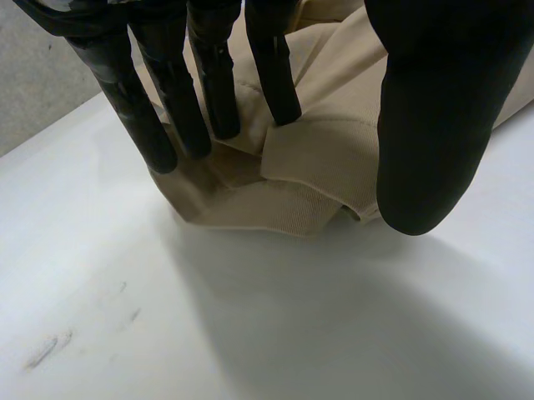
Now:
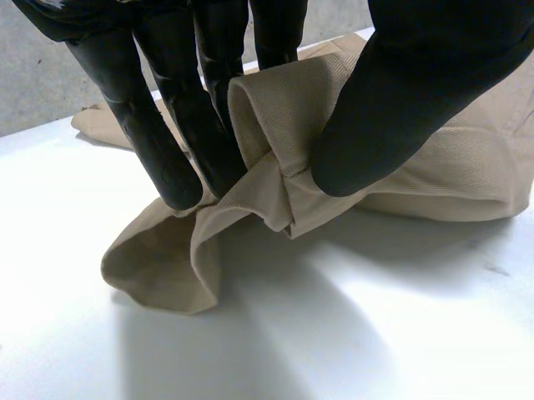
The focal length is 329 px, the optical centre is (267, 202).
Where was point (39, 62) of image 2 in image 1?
[50, 47]
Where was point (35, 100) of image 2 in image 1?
[57, 88]
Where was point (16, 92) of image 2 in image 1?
[38, 85]
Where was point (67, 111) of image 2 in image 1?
[89, 92]
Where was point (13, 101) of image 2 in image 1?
[39, 94]
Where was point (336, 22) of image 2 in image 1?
out of view
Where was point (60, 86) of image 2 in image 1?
[76, 68]
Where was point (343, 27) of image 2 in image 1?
out of view
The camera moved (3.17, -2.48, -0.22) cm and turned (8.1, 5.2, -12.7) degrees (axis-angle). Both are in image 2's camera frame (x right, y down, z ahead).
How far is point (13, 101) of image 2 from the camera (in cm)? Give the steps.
In image 1: (39, 94)
Lens distortion: small
Without the rotation = (39, 94) rotated by (-8.1, -5.2, 12.7) degrees = (30, 87)
Shift in x = 30 − 13 = 17 px
Pixels from centre = 30 − 267 = -237 px
Depth = (focal length × move right − pixels from centre × move ahead) ÷ shift = (329 × 3.17 − (-237) × (-0.22)) ÷ 17 = (1042.93 − 52.14) ÷ 17 = 990.79 ÷ 17 = 58.3 cm
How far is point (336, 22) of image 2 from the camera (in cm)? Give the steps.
In image 1: out of view, so can't triangulate
Estimated depth ≈ 82.3 cm
